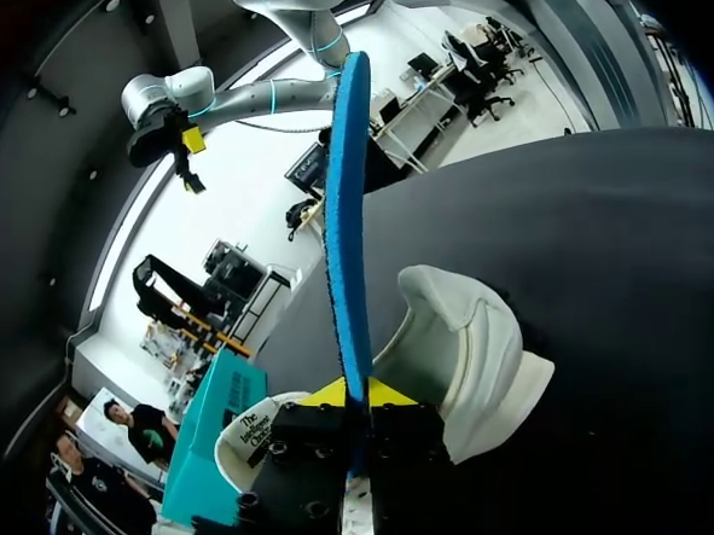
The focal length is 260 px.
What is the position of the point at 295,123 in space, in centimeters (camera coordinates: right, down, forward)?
(-76.8, -181.2, 277.8)

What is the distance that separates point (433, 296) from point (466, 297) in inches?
0.70

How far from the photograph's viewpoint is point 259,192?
276.8 centimetres

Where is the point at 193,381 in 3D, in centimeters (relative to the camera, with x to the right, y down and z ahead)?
(-195.9, 132.6, 237.3)

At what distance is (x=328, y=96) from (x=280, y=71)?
3.177 metres

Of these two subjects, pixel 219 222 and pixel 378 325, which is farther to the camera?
pixel 219 222

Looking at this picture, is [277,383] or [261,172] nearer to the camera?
[277,383]

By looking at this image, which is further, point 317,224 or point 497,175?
point 317,224

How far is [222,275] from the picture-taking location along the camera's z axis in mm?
2369

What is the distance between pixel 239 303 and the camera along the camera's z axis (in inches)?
96.31

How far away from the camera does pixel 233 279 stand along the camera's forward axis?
2.411m

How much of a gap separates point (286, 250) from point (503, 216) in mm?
2892

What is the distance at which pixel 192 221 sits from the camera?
252.1 cm

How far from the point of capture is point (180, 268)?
2.528m

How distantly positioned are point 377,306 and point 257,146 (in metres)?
3.013

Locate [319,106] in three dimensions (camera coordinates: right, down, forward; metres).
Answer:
(-0.095, -0.411, 0.553)

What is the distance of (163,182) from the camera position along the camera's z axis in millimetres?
2271

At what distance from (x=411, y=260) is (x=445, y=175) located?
0.227 m

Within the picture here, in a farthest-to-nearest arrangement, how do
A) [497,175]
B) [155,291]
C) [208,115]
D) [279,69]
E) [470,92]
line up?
[279,69]
[470,92]
[155,291]
[208,115]
[497,175]

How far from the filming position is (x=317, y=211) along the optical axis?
2480mm

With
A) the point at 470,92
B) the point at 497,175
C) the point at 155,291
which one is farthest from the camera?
the point at 470,92

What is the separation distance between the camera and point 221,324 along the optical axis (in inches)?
93.15

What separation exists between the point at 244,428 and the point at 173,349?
3509 mm
